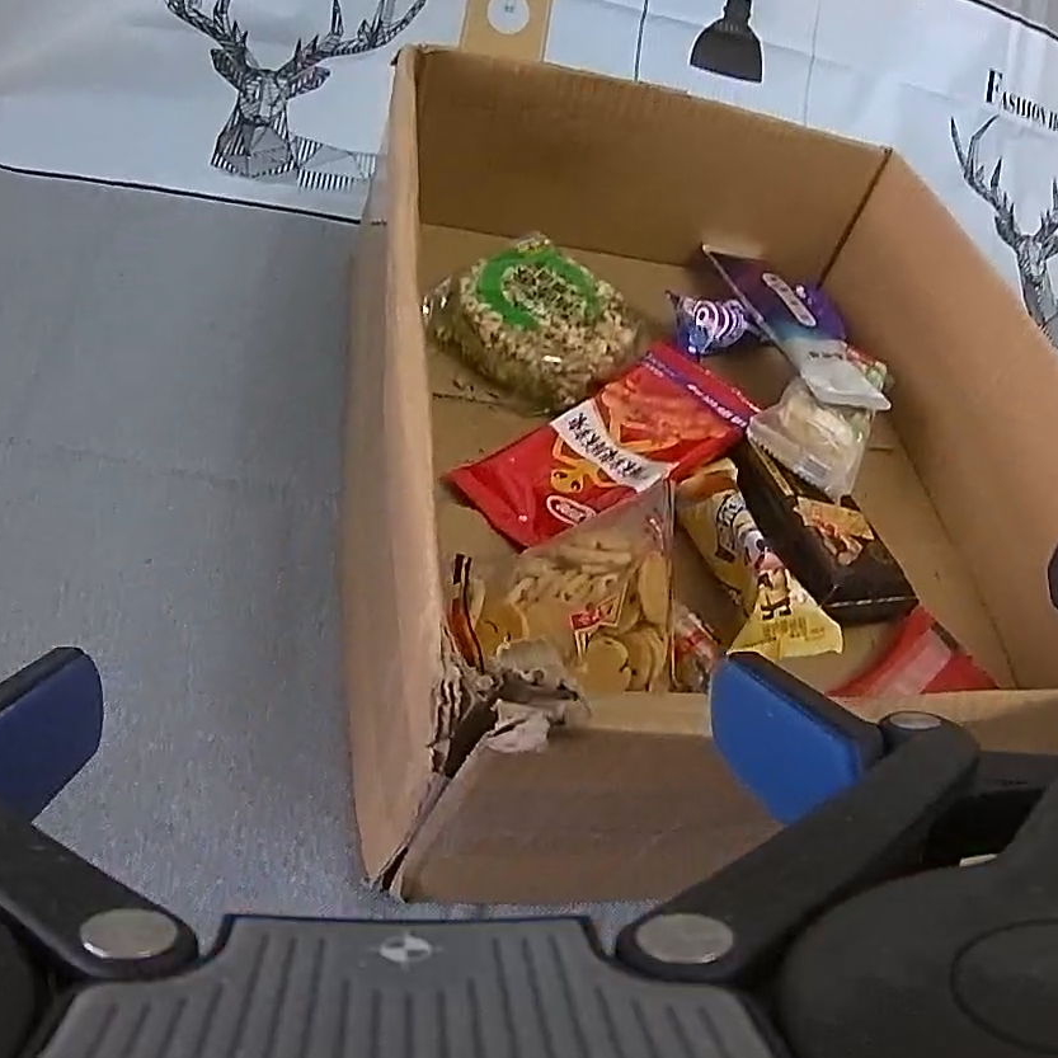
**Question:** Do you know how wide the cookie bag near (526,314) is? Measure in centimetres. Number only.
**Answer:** 8.4

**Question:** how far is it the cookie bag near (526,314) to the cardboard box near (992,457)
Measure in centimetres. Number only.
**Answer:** 23.0

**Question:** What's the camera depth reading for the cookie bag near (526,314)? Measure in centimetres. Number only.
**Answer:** 41.8

